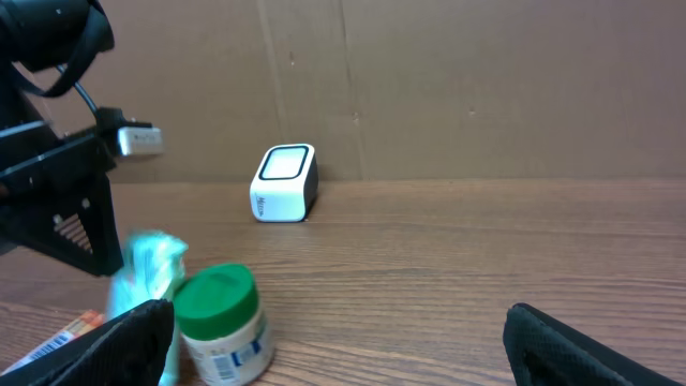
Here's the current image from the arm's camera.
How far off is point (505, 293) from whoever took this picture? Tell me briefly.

By my estimate, point (505, 293) is 0.345 m from the camera.

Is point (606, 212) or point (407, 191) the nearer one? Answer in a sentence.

Of point (606, 212) and point (407, 191), nearest the camera position is point (606, 212).

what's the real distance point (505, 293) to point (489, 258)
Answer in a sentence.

Measured point to point, point (505, 293) and point (489, 258) are 0.057 m apart.

